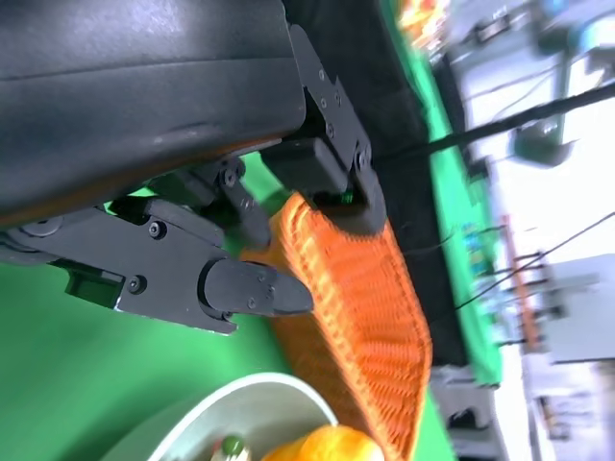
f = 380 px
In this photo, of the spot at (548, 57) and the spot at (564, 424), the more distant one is the spot at (564, 424).
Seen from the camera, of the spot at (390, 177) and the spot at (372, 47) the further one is the spot at (390, 177).
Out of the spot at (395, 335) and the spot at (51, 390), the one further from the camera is the spot at (395, 335).
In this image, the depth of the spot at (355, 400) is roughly 31.0 centimetres.
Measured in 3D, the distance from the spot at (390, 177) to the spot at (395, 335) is 44.3 centimetres.
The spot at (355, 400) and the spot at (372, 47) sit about 66.2 centimetres from each other.
